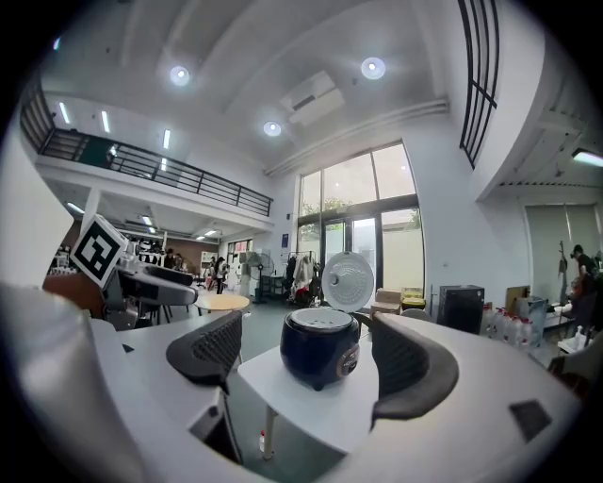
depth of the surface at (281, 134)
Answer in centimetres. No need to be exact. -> Around 488 centimetres
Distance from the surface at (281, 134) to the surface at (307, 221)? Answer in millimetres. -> Around 3719 millimetres
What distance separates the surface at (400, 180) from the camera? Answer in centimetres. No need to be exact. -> Around 344 centimetres
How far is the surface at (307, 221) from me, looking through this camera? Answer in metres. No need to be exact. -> Around 5.53 metres
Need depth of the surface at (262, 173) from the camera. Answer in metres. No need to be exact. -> Around 6.66 metres
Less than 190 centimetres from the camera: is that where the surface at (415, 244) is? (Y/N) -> N
